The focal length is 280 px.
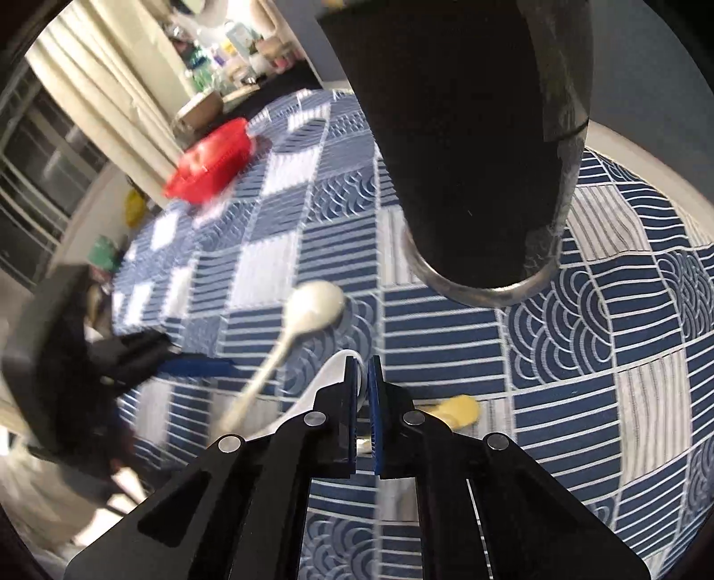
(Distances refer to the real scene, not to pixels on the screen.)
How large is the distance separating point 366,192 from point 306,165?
113 mm

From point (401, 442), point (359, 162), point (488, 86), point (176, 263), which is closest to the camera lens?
point (488, 86)

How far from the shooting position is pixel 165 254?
1.200ft

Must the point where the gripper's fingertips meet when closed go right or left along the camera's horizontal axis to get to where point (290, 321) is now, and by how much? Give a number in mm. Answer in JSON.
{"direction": "left", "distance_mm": 47}

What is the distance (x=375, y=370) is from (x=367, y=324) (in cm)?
7.0

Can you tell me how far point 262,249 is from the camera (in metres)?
0.258

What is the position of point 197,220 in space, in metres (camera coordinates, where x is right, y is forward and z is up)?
(-0.243, 0.361, 0.116)

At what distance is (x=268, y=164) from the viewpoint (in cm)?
33.8

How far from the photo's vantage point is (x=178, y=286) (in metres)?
0.302

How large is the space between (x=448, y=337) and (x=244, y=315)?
0.169m

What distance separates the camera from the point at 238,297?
242mm

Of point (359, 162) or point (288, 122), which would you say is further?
point (288, 122)

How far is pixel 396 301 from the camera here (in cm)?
18.0

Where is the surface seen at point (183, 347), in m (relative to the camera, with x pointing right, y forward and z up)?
(-0.182, 0.245, -0.054)

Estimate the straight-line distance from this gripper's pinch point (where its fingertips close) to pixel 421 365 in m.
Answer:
0.046

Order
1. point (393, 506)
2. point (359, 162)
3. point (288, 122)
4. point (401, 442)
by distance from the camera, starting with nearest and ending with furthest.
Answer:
1. point (401, 442)
2. point (393, 506)
3. point (359, 162)
4. point (288, 122)

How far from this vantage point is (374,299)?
0.187 metres

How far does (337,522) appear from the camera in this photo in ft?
0.412

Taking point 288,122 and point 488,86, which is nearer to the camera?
point 488,86

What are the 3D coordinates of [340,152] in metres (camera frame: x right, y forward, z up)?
(-0.018, 0.290, 0.168)

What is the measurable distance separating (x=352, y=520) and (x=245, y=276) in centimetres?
22.5

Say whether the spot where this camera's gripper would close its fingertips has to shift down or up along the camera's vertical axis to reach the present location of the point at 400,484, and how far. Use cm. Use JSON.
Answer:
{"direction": "down", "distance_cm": 6.9}

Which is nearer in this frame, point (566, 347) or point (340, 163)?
point (566, 347)

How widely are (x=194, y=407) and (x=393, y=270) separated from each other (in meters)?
0.212

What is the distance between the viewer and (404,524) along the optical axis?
0.372ft

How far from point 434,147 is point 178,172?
0.502 meters

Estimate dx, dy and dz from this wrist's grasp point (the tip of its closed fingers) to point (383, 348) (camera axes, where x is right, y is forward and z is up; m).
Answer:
(0.016, 0.040, 0.004)
